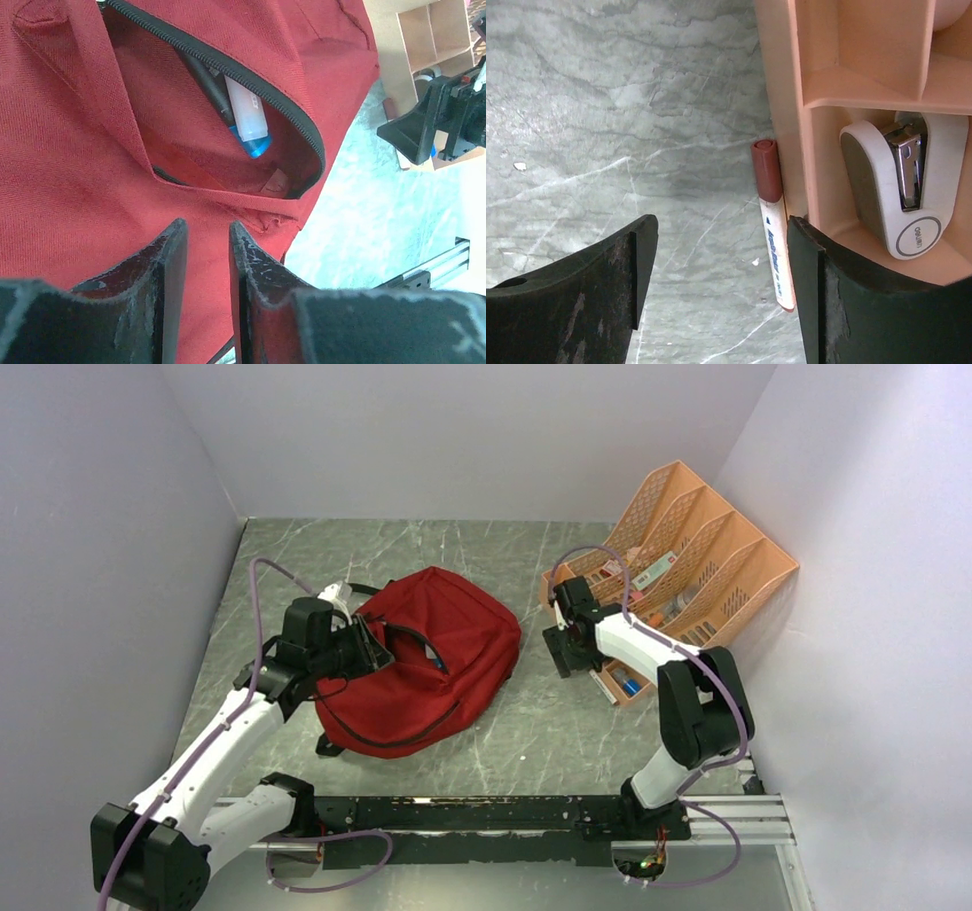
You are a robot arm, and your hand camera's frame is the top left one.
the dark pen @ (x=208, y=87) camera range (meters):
0.226
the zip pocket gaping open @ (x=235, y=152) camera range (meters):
0.253
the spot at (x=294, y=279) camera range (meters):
0.083
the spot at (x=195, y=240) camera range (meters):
0.248
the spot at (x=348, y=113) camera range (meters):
0.287
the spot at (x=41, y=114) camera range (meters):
0.182
